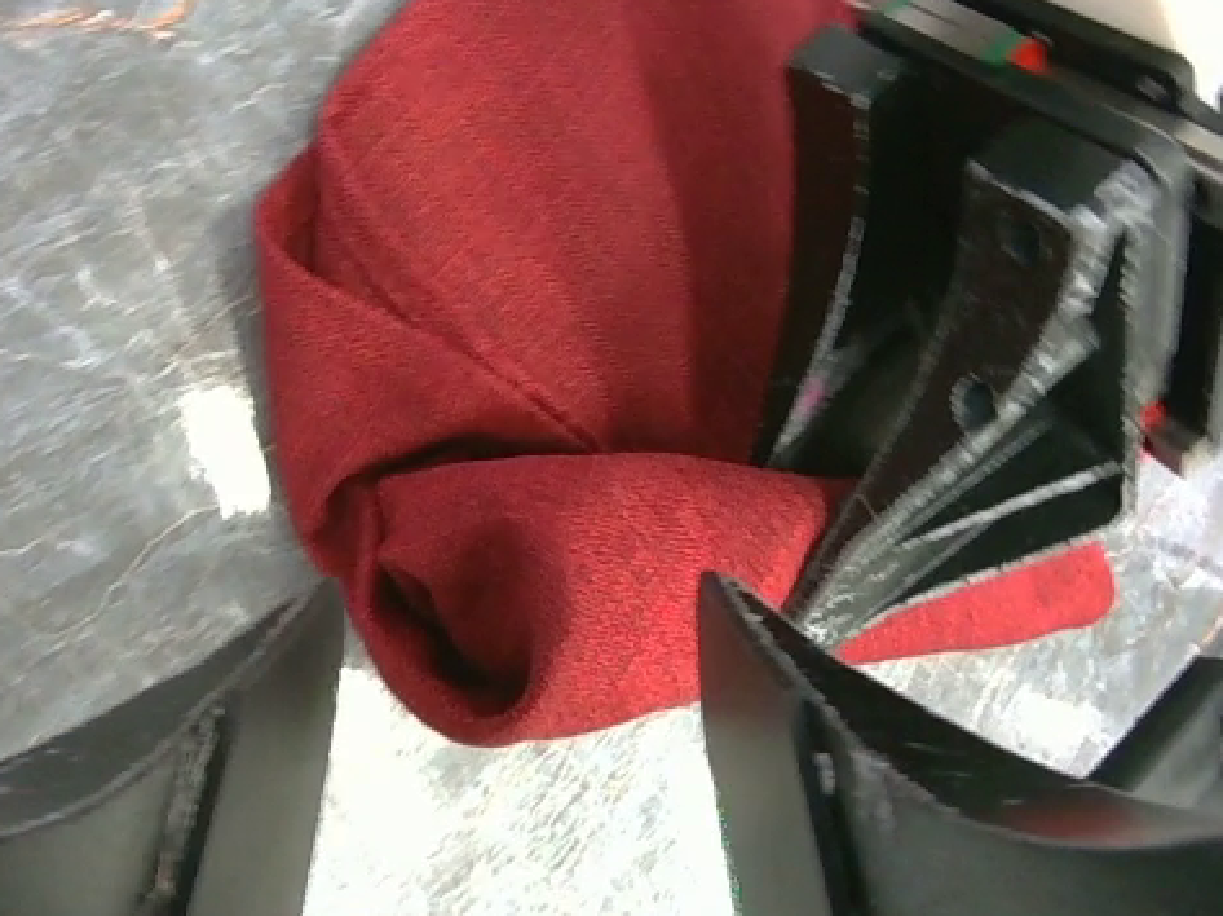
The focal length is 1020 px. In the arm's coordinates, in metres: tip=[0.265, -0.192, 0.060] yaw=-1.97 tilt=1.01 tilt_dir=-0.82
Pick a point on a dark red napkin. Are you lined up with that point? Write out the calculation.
Dark red napkin: at (528, 229)
Going straight down, the gripper lands at: (402, 581)
Offset right in the image ≈ 0.035 m
Offset up in the image ≈ 0.070 m
Image right, in the arm's axes = (cos(yaw), sin(yaw)) = (cos(-1.97), sin(-1.97)) = (-0.389, -0.921)
Image up, in the arm's axes = (-sin(yaw), cos(yaw)) = (0.921, -0.389)
Move = offset right · image right + offset up · image up = 0.035 · (-0.389, -0.921) + 0.070 · (0.921, -0.389) = (0.051, -0.059) m
Goal = tip + move = (0.265, -0.192) + (0.051, -0.059) = (0.316, -0.251) m
Distance to move = √(0.051² + (-0.059)²) = 0.078 m
Lined up (within 0.02 m)? 0.078 ≥ 0.02, so no
